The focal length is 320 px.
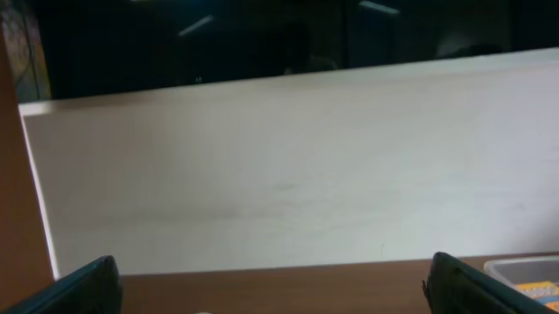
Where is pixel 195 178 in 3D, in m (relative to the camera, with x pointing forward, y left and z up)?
(0.645, 0.172, -0.044)

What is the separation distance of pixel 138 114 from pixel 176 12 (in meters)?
0.280

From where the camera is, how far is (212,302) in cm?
55.4

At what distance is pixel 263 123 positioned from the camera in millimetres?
620

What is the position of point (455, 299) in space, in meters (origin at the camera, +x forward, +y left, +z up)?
(0.082, -0.046, -0.037)

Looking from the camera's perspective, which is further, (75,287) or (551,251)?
(551,251)

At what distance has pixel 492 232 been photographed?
62.4 centimetres

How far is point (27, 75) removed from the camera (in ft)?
2.363

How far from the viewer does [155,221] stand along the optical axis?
66.5 cm

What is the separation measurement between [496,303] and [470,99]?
2.050 feet

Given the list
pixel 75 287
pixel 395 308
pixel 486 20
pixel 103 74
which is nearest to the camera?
pixel 75 287

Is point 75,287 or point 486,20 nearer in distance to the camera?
point 75,287

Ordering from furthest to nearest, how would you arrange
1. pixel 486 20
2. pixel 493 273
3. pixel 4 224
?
pixel 486 20, pixel 4 224, pixel 493 273

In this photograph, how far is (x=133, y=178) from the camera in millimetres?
655

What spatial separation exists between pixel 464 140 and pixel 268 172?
379 millimetres

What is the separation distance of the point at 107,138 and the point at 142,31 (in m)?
0.282

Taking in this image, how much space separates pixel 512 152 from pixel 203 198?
1.989 feet

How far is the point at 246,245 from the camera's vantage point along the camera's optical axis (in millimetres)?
659

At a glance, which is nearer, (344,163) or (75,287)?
(75,287)

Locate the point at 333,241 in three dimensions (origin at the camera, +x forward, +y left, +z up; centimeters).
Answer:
(64.7, -10.9, -17.1)

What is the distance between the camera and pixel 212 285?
0.614m

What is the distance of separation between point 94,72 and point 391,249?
0.796 m

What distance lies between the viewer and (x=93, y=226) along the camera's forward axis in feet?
2.225
